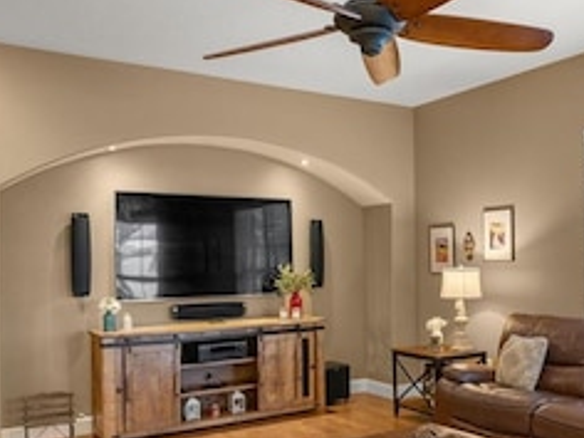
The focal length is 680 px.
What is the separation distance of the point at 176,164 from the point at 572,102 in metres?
3.42

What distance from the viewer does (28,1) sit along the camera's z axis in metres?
4.31

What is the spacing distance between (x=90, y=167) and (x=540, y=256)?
12.3 ft

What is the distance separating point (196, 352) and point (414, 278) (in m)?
2.30

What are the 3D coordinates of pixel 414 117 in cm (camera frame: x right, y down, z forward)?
(127, -100, 677)

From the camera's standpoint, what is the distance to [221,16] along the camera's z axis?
439cm

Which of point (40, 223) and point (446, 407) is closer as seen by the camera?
point (446, 407)

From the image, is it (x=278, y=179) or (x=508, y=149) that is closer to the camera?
(x=508, y=149)

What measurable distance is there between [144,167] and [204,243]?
2.70ft

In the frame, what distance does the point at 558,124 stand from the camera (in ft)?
16.7

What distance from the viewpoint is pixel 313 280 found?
264 inches

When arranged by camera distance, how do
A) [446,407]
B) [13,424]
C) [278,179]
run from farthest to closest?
[278,179] → [13,424] → [446,407]

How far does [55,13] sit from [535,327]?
3.77 meters

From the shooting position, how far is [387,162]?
6574 millimetres

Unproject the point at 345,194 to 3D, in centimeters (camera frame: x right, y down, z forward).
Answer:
(60, -24, 715)

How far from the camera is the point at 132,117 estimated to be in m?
5.49

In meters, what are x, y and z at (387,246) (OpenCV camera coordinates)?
(1.00, 0.29, 6.79)

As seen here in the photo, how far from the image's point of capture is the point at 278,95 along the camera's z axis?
239 inches

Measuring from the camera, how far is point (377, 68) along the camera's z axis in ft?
10.8

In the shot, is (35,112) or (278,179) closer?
(35,112)

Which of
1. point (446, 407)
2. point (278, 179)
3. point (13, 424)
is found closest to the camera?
point (446, 407)

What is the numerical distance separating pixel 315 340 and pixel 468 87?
2.65 metres

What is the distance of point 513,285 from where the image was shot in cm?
547
